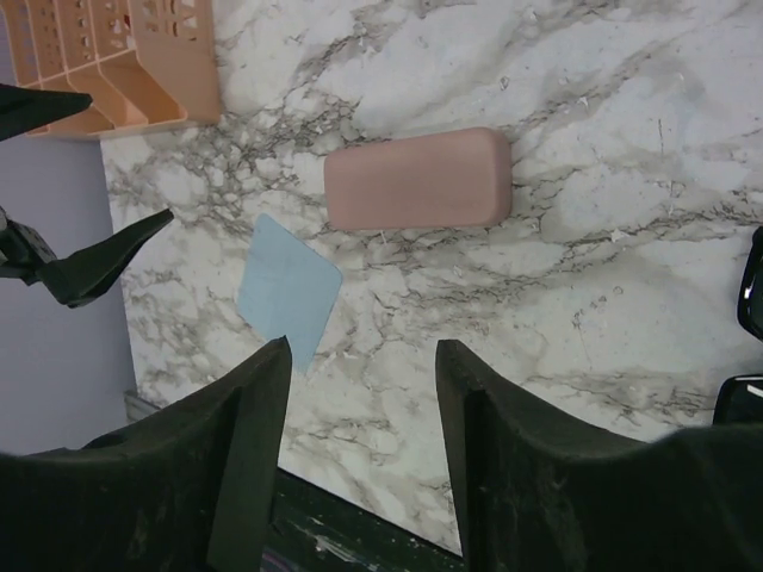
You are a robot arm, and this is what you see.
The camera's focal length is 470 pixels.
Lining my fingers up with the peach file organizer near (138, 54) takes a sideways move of twenty-two centimetres to the left.
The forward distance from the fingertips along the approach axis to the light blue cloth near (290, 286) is twenty-five centimetres.
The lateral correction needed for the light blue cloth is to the left.
